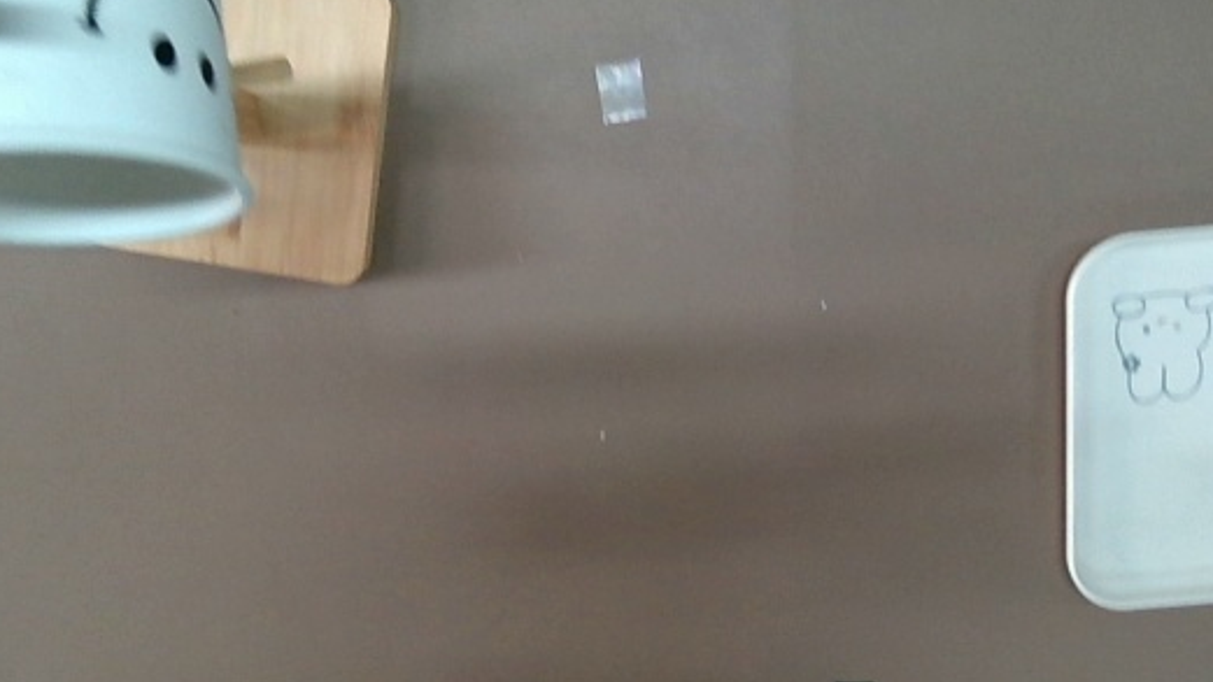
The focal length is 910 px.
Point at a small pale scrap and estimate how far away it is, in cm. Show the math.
Position in the image: (618, 77)
Edges: (617, 63), (625, 121)
Span in pixels = sqrt((625 - 617)^2 + (121 - 63)^2) = 59 px
True span ≈ 3.1 cm
Distance from the camera = focal length * true span / span in pixels = 910 * 3.1 / 59 = 47.8 cm
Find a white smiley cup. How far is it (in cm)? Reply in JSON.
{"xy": [54, 89], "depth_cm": 20.9}
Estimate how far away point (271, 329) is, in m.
0.517
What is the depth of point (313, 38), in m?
0.478
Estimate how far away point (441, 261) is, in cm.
50.8
